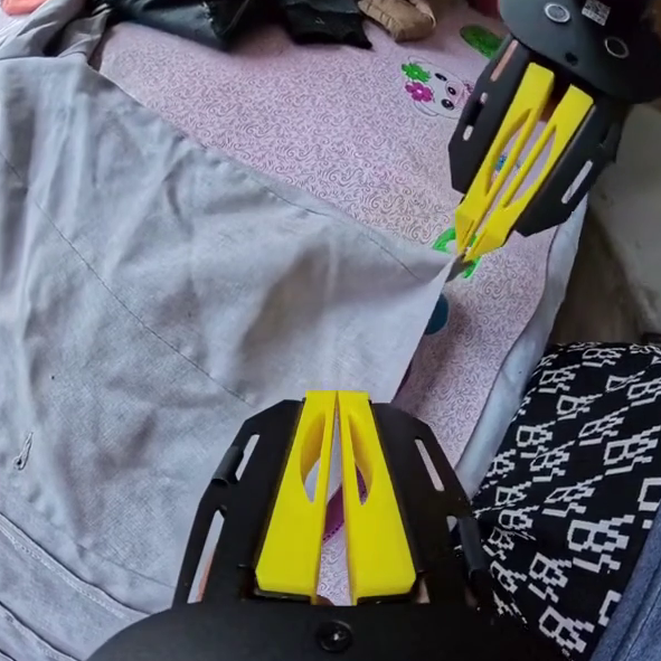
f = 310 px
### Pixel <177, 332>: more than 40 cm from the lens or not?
No

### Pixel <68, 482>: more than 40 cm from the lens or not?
No

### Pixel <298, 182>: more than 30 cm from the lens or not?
No

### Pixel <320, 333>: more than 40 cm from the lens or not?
No

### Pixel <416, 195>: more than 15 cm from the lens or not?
Yes

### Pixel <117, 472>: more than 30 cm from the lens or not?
No

